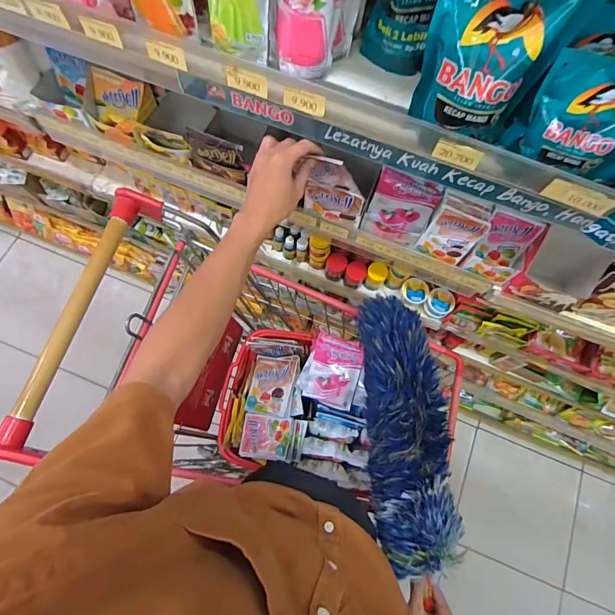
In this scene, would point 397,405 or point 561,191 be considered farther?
point 397,405

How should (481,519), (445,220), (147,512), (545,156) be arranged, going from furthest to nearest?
(481,519) > (445,220) > (545,156) > (147,512)

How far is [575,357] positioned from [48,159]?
1.31 meters

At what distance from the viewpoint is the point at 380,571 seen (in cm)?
45.7

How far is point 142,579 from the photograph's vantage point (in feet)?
0.75

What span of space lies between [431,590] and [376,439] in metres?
0.23

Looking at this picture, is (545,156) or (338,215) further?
(338,215)

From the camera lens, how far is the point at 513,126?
1.420ft

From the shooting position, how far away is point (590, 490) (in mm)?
1428

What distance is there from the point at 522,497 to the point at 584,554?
247mm

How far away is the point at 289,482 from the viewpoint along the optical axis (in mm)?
531

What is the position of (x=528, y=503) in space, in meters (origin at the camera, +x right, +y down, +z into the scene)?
(0.833, 0.741, 1.463)

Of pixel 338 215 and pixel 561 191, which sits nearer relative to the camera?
pixel 561 191

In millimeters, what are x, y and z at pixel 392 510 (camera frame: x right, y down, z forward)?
(126, 298, 570)

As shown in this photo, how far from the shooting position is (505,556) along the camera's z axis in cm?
143.3

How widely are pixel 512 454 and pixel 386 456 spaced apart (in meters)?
1.19

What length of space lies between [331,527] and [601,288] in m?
0.52

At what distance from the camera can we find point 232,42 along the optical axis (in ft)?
1.49

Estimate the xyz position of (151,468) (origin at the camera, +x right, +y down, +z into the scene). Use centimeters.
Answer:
(-12.7, 13.2, 31.6)

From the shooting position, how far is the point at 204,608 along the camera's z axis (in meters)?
0.25

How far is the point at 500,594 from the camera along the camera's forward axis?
4.609ft

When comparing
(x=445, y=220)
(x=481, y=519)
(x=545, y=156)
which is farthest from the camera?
(x=481, y=519)

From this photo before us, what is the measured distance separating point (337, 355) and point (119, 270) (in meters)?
0.94
